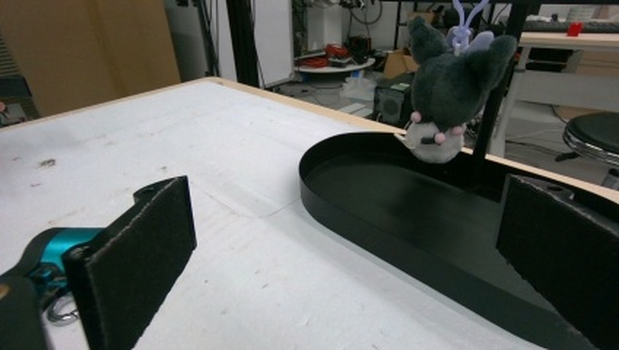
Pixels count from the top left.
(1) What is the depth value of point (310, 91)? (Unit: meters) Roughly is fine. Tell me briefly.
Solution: Looks like 2.8m.
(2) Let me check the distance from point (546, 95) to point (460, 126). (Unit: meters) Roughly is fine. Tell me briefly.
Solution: Best guess: 1.7m.
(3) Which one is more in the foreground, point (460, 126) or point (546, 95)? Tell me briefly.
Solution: Point (460, 126), by the look of it.
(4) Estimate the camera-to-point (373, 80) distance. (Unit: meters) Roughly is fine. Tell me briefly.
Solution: Its depth is about 2.9m.
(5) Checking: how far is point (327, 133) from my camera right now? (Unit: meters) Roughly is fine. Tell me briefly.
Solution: 0.4m.
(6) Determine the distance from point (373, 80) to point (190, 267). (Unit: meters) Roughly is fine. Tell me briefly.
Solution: It's about 2.9m.
